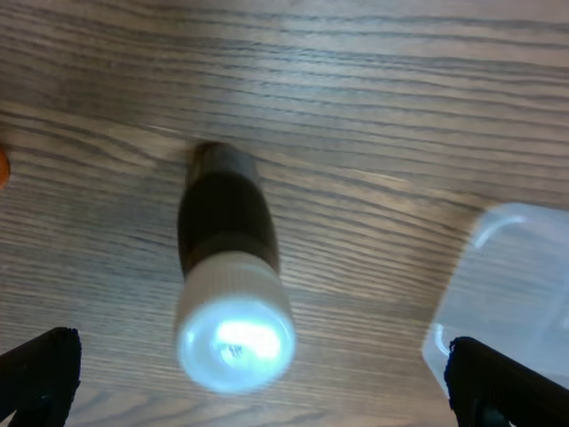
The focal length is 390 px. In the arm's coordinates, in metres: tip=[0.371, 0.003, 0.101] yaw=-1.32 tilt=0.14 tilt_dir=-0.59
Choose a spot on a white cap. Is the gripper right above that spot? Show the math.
White cap: at (235, 327)
Going straight down, the gripper lands at: (258, 351)
Offset right in the image: about -0.006 m
Offset up in the image: about 0.011 m
Image right, in the arm's axes = (cos(yaw), sin(yaw)) = (cos(-1.32), sin(-1.32)) = (0.248, -0.969)
Image up, in the arm's axes = (-sin(yaw), cos(yaw)) = (0.969, 0.248)
Move = offset right * image right + offset up * image up = -0.006 * (0.248, -0.969) + 0.011 * (0.969, 0.248) = (0.009, 0.009) m
Target = tip + move = (0.371, 0.003) + (0.009, 0.009) = (0.380, 0.012) m
Length of the move = sqrt(0.009^2 + 0.009^2) = 0.013 m
Lined up (within 0.02 m)? 0.013 < 0.02, so yes
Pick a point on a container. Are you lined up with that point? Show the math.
Container: at (541, 297)
Going straight down, the gripper lands at: (258, 351)
Offset right in the image: about 0.189 m
Offset up in the image: about -0.066 m (as if seen from straight overhead; perspective puts the point's pixel above the landing spot)
Image right, in the arm's axes = (cos(yaw), sin(yaw)) = (cos(-1.32), sin(-1.32)) = (0.248, -0.969)
Image up, in the arm's axes = (-sin(yaw), cos(yaw)) = (0.969, 0.248)
Move = offset right * image right + offset up * image up = 0.189 * (0.248, -0.969) + (-0.066) * (0.969, 0.248) = (-0.017, -0.200) m
Target = tip + move = (0.371, 0.003) + (-0.017, -0.200) = (0.354, -0.197) m
Length of the move = sqrt((-0.017)^2 + (-0.200)^2) = 0.201 m
Lined up (within 0.02 m)? 0.201 >= 0.02, so no
